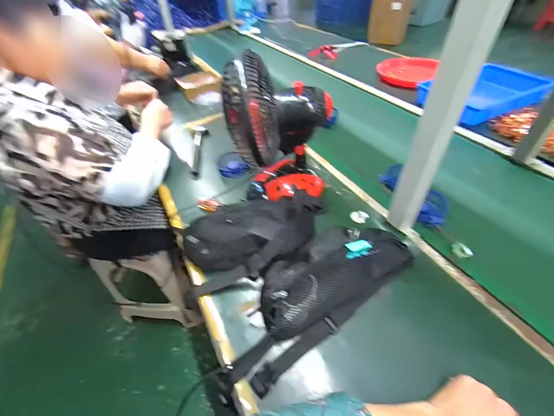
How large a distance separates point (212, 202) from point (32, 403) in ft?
3.806

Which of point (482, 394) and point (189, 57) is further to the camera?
point (189, 57)

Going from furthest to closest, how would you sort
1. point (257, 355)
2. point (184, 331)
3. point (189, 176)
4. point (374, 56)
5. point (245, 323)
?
1. point (374, 56)
2. point (184, 331)
3. point (189, 176)
4. point (245, 323)
5. point (257, 355)

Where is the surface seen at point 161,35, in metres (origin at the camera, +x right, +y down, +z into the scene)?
(-0.562, -0.836, 1.326)

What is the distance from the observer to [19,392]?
3.463 feet

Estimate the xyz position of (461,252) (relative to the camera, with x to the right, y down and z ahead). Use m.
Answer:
(0.346, 0.083, 0.511)

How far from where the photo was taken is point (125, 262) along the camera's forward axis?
37.64 inches

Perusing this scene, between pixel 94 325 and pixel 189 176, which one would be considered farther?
pixel 94 325

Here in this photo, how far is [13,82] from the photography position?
1.838 ft

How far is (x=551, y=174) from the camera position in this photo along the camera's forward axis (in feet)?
2.276

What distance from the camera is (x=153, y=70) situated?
3.584 feet

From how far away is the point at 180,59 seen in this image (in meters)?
1.285

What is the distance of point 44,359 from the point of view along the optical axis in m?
1.121

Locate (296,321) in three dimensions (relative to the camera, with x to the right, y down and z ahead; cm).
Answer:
(3.1, 18.3, 44.0)

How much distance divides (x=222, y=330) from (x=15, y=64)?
683 mm

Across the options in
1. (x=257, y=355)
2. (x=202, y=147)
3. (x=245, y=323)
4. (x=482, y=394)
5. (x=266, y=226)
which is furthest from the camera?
(x=202, y=147)

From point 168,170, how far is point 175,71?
70.2 centimetres

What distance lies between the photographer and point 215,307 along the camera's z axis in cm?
48.5

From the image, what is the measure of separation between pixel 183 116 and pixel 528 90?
112.2cm

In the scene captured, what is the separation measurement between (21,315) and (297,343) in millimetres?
1377

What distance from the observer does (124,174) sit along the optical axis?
2.090 feet

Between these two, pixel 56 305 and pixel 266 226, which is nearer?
pixel 266 226

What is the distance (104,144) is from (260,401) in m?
0.616
